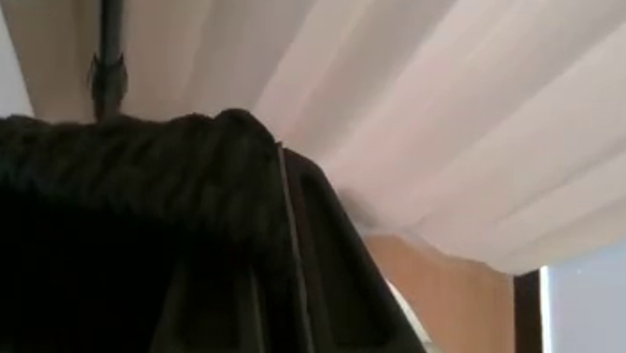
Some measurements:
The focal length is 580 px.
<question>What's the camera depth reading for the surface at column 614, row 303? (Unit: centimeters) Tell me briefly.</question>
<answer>About 123.9 centimetres from the camera.</answer>
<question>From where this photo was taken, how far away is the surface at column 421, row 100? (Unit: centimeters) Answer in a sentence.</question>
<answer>I'd estimate 90.8 centimetres.</answer>
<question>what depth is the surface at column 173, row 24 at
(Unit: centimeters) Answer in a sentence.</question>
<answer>It's roughly 81.5 centimetres from the lens.</answer>
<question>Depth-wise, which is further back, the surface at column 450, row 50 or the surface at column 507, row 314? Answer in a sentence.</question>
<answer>The surface at column 507, row 314 is further away.</answer>
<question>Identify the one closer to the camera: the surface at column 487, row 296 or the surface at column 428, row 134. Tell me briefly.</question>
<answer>The surface at column 428, row 134.</answer>
